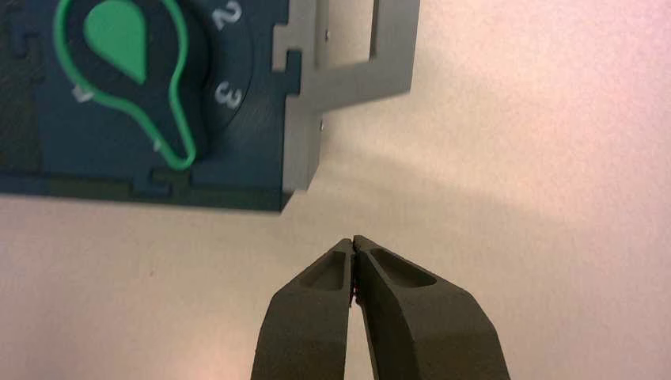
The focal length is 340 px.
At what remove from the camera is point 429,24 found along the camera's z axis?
0.207 m

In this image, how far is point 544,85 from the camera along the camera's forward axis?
0.212 m

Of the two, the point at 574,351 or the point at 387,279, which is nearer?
the point at 387,279

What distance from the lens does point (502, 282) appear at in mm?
238

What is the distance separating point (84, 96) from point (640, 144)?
0.309 m

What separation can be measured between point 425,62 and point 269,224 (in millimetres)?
148

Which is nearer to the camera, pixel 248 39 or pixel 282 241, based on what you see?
pixel 248 39

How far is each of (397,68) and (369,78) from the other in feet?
0.036

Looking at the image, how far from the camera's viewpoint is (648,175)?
0.725ft

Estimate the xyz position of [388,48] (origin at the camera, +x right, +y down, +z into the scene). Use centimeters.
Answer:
(2.0, -5.1, 12.3)

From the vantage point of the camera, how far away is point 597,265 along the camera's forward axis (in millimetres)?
234

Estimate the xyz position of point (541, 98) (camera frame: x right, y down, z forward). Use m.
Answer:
(0.133, -0.057, 0.213)

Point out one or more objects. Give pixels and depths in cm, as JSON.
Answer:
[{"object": "green knob", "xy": [130, 71], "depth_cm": 11.5}]

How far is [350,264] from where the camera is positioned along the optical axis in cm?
10.8

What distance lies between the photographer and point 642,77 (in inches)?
8.24

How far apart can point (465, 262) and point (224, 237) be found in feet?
0.560

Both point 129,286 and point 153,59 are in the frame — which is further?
point 129,286

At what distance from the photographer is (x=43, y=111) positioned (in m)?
0.132
